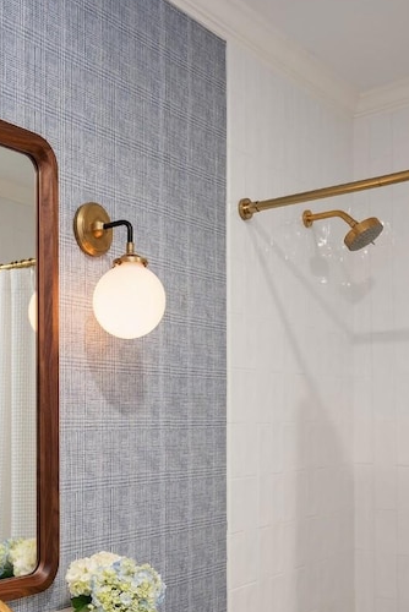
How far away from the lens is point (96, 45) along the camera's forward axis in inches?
68.0

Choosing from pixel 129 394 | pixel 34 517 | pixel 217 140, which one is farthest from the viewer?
pixel 217 140

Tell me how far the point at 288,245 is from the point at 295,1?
2.23 ft

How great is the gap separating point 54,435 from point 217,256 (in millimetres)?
782

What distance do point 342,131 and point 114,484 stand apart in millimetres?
1695

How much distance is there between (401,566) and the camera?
257 centimetres

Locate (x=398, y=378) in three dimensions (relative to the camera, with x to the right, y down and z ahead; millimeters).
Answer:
(678, 261, 2685)

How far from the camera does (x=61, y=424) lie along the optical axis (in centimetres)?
152

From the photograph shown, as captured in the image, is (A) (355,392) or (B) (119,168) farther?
(A) (355,392)

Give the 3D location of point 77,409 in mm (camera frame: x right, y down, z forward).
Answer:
(-270, 221, 1566)

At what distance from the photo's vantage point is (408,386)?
266cm

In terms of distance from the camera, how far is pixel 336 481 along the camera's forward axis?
258 centimetres

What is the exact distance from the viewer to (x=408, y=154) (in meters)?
2.77

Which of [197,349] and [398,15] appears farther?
[398,15]

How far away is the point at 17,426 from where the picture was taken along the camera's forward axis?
1.44 metres

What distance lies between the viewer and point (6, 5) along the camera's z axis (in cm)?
152

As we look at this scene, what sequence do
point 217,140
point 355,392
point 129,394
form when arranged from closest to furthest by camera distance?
point 129,394, point 217,140, point 355,392

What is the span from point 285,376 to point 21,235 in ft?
3.67

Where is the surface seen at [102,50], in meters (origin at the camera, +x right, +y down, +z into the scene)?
(-0.23, -0.57, 1.74)

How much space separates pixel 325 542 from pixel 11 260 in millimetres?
1547

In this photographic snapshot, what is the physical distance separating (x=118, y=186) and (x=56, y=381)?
0.50m

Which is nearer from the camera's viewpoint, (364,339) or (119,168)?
(119,168)

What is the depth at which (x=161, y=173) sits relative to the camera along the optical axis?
1.89 m
